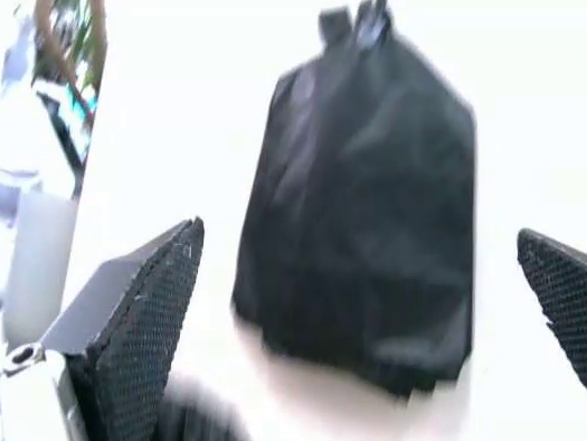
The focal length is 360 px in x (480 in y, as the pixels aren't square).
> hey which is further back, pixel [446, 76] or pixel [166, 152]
pixel [166, 152]
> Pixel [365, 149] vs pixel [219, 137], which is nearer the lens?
pixel [365, 149]
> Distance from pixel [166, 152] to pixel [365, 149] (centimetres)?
39.1 cm
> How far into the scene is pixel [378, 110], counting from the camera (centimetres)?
49.1 cm
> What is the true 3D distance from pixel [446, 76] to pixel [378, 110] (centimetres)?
11.1 cm
